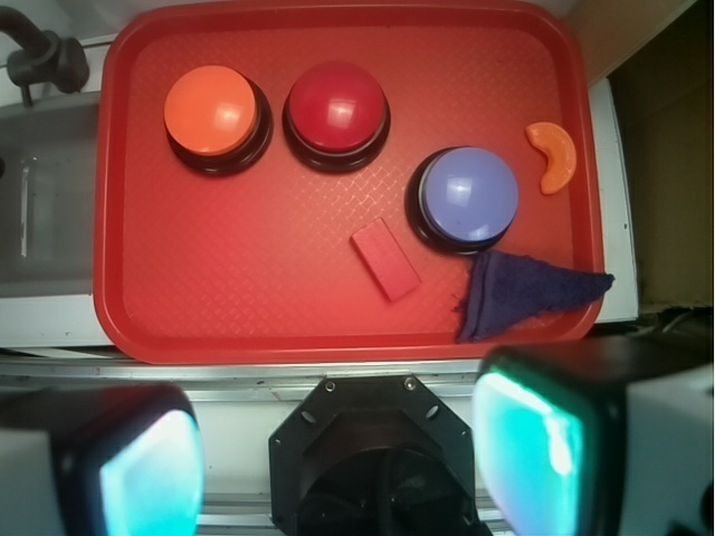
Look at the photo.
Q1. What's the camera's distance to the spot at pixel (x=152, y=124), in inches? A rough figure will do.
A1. 12

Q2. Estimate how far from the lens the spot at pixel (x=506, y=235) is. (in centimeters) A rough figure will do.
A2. 30

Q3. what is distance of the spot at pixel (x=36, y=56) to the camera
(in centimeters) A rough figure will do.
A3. 27

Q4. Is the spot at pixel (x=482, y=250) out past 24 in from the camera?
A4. no

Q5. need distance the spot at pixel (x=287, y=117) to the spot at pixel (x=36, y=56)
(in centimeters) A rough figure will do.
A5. 22

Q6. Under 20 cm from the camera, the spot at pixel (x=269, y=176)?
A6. no

